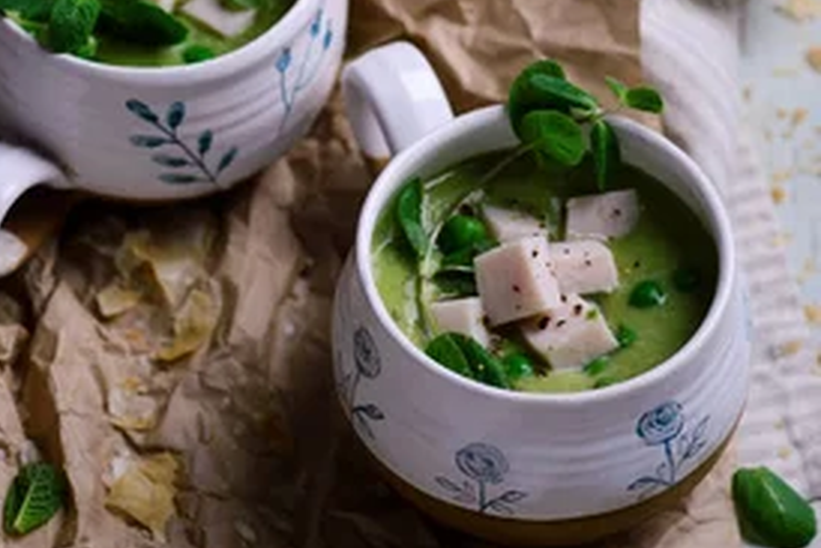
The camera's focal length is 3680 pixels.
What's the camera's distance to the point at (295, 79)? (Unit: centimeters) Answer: The depth is 93.2 centimeters.
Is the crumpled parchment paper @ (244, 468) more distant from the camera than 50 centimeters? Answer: yes
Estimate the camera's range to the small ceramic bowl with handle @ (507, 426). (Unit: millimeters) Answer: Somewhere near 850 millimeters.
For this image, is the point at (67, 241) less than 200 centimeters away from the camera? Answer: yes
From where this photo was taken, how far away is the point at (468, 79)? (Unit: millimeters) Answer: Maybe 963 millimeters.
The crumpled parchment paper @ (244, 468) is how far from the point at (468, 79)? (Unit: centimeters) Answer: The distance is about 12.4 centimeters.
